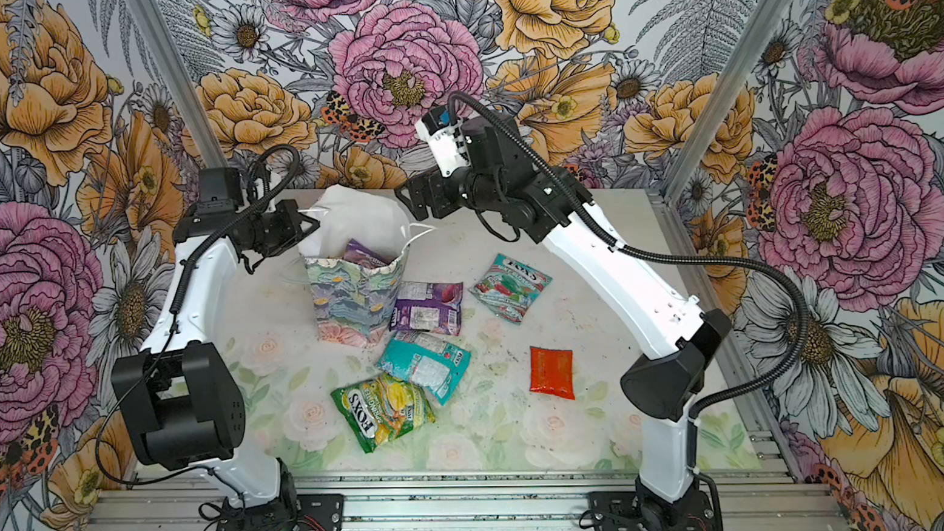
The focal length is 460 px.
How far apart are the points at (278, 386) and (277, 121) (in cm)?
60.8
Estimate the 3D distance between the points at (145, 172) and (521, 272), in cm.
80.6
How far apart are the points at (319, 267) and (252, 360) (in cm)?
31.1
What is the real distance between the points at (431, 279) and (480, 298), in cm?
12.9
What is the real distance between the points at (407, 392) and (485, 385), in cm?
15.7
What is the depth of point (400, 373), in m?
0.87
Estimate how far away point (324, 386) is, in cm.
90.0
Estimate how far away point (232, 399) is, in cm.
48.1
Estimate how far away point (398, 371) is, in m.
0.87
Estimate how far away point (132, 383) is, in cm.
43.4
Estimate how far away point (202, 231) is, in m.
0.59
